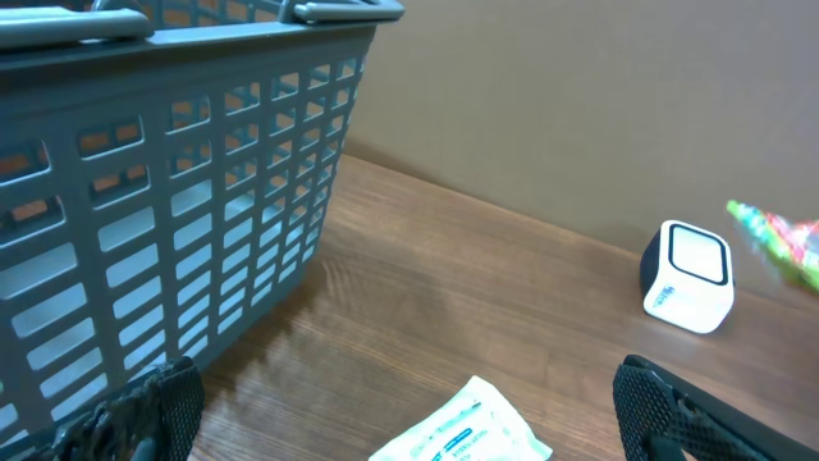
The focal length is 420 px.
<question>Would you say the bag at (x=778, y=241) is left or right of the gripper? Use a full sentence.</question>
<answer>Relative to the end effector, the bag at (x=778, y=241) falls on the right.</answer>
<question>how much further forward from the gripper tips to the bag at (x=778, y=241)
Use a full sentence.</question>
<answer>The approach depth from the fingertips to the bag at (x=778, y=241) is about 0.248 m.</answer>
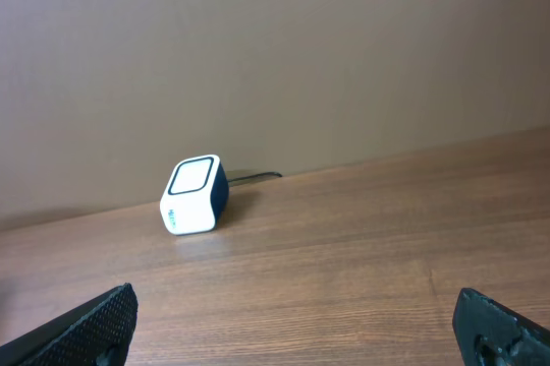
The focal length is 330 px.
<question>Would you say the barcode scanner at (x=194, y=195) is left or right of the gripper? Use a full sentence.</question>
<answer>Relative to the end effector, the barcode scanner at (x=194, y=195) falls on the left.</answer>
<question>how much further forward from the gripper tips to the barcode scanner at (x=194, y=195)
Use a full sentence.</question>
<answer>The approach depth from the fingertips to the barcode scanner at (x=194, y=195) is about 0.384 m.</answer>
